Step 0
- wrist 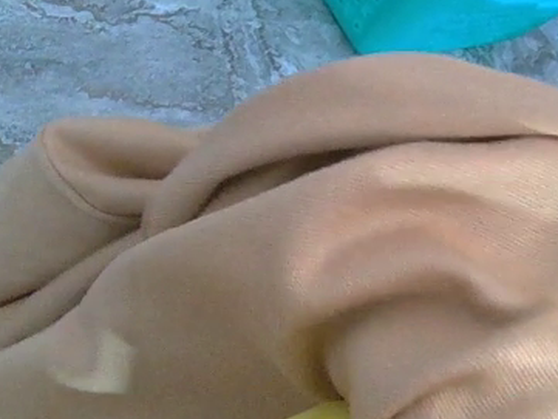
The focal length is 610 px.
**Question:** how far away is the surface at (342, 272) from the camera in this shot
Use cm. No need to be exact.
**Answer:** I'd estimate 7 centimetres.

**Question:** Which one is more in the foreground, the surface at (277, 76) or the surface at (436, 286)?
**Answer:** Pretty sure it's the surface at (436, 286).

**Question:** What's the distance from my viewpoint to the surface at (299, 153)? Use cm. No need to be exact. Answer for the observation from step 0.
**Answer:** The depth is 9 centimetres.

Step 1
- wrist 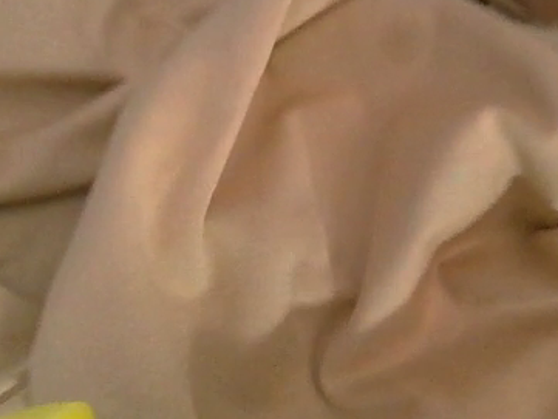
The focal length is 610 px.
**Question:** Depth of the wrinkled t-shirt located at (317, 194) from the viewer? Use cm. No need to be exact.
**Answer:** The camera is 16 centimetres from the wrinkled t-shirt located at (317, 194).

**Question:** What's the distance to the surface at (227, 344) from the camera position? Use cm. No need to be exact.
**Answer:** Around 15 centimetres.

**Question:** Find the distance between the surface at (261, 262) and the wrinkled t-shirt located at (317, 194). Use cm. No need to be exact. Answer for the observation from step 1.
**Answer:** That's roughly 2 centimetres.

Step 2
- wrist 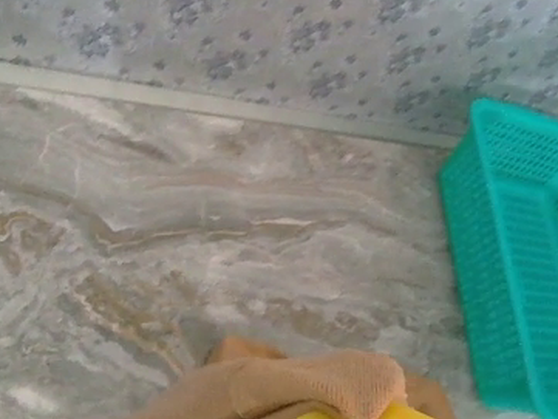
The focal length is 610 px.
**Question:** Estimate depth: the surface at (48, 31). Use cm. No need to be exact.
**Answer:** I'd say 52 centimetres.

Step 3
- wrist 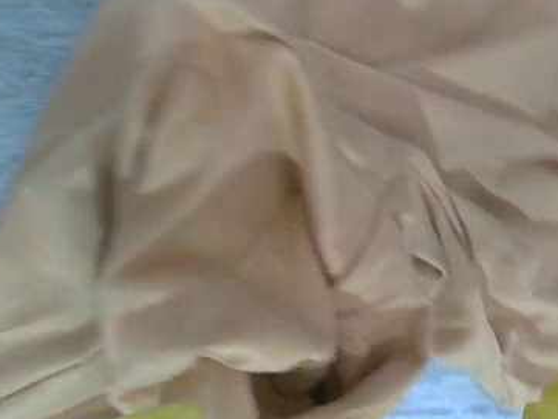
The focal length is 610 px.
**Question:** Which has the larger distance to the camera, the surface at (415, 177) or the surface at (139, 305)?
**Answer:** The farther one is the surface at (415, 177).

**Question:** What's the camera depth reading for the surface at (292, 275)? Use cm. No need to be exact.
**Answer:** It's about 17 centimetres away.

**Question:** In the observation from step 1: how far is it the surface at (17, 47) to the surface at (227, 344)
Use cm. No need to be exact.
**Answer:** Looks like 12 centimetres.

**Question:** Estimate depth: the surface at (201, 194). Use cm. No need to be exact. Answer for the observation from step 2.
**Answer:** I'd estimate 56 centimetres.

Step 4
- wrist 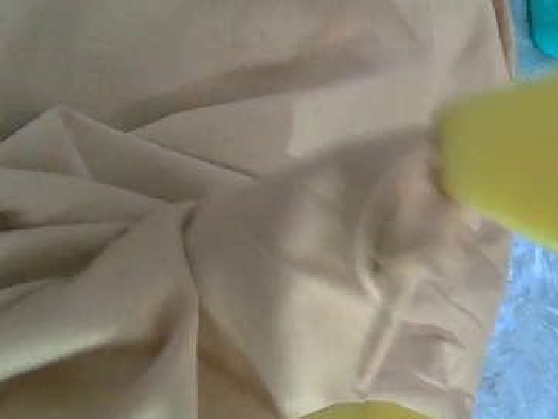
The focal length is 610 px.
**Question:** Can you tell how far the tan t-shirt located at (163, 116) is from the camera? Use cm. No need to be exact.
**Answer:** Approximately 18 centimetres.

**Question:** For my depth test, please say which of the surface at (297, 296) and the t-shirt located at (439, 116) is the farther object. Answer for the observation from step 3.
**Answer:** The t-shirt located at (439, 116), I'd say.

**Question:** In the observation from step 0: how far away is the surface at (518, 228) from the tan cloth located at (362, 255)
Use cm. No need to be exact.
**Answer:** The distance is about 2 centimetres.

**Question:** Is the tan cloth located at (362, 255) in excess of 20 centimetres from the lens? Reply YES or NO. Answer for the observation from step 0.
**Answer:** NO

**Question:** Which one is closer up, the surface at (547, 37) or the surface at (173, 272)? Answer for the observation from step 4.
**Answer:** It's the surface at (173, 272).

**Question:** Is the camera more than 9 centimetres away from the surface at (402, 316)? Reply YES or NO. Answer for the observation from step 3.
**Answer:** YES

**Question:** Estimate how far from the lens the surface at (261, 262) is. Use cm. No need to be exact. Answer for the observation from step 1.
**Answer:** It's roughly 16 centimetres from the lens.

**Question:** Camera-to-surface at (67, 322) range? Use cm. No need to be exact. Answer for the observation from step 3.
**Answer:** Around 18 centimetres.

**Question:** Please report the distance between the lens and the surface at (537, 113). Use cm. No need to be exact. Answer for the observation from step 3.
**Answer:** The surface at (537, 113) sits about 25 centimetres away.

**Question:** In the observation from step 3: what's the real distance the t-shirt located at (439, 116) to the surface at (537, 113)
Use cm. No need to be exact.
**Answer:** They're about 5 centimetres apart.

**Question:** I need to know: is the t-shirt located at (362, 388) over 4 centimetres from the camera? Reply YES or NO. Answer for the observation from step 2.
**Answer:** YES

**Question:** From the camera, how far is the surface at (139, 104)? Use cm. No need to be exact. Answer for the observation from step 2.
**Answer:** Somewhere near 57 centimetres.

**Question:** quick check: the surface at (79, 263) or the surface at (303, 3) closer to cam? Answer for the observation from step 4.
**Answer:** That would be the surface at (79, 263).

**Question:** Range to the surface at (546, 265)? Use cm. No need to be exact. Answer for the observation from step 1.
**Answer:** It's roughly 14 centimetres from the lens.

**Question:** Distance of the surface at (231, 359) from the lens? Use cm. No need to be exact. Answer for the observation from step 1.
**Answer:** 15 centimetres.

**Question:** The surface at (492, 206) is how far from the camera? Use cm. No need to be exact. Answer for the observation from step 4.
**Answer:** The depth is 9 centimetres.

